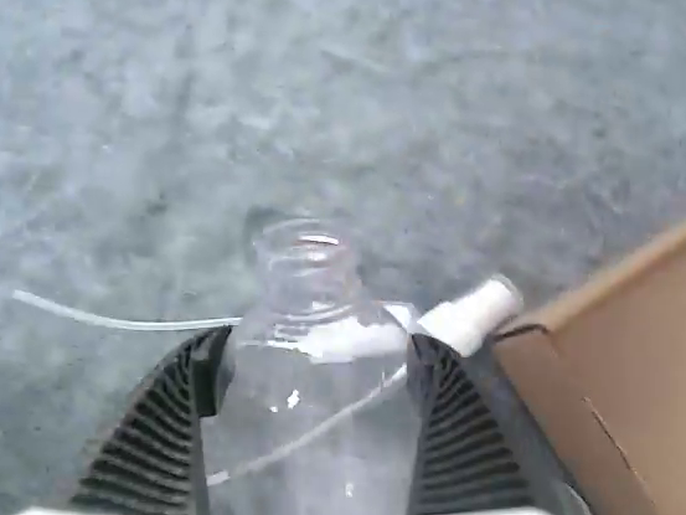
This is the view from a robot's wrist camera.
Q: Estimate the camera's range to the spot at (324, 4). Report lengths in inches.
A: ~12.5 in
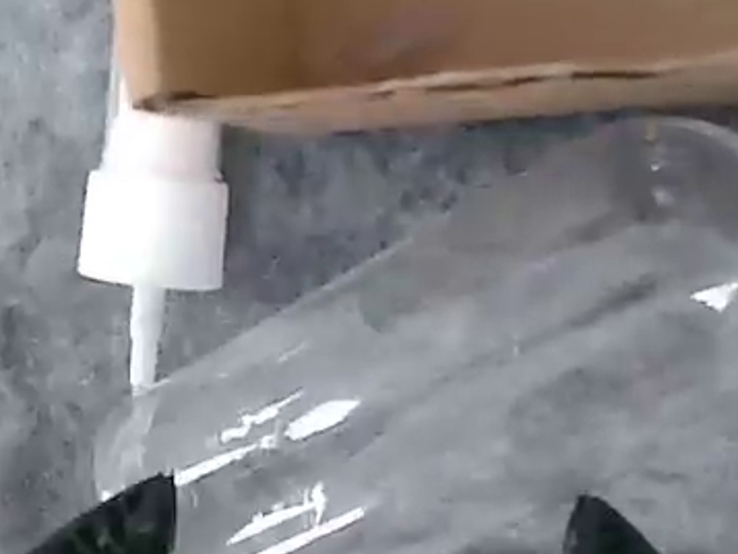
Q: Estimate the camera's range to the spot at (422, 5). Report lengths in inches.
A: ~6.9 in
